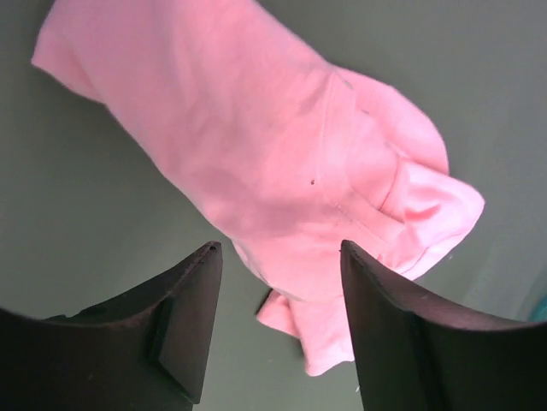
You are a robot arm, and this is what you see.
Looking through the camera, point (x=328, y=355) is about 30.3 cm away.
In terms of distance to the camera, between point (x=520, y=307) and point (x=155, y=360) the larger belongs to point (x=520, y=307).
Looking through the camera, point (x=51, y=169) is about 18.5 cm away.
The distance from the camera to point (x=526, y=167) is 40.2 cm.
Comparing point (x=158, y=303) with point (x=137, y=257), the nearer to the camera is point (x=158, y=303).
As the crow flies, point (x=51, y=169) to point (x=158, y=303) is 15.0 cm.
